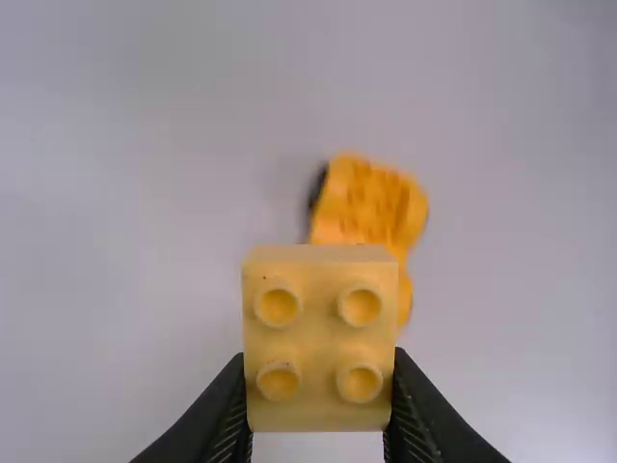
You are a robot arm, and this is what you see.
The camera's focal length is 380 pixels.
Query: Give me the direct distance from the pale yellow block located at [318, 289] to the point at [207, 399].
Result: ~3 cm
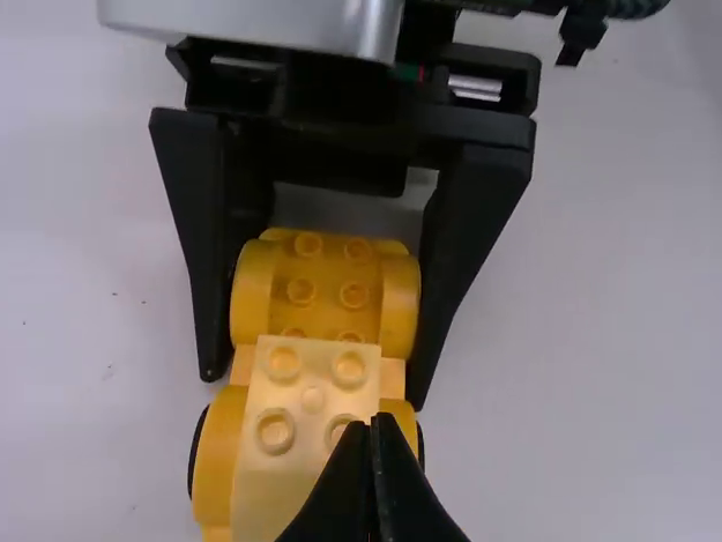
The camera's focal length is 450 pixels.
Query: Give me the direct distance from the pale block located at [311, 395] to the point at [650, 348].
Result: ~14 cm
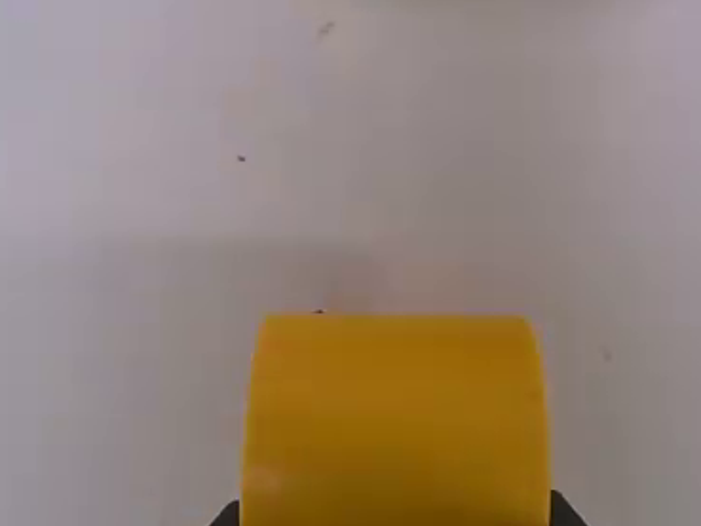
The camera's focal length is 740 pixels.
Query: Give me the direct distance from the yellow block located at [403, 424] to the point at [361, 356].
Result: ~1 cm
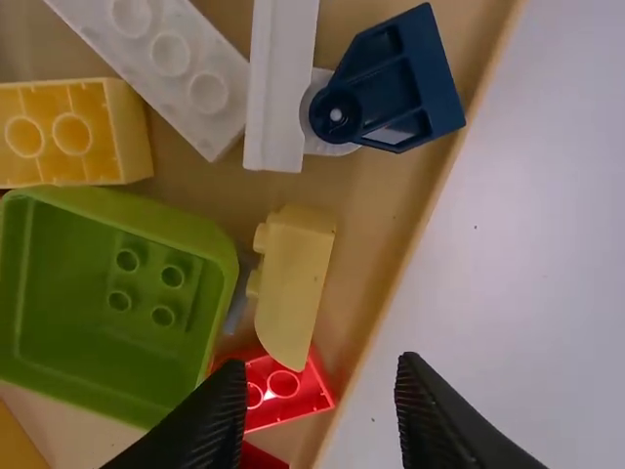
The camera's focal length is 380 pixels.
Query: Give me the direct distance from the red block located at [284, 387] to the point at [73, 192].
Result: ~10 cm
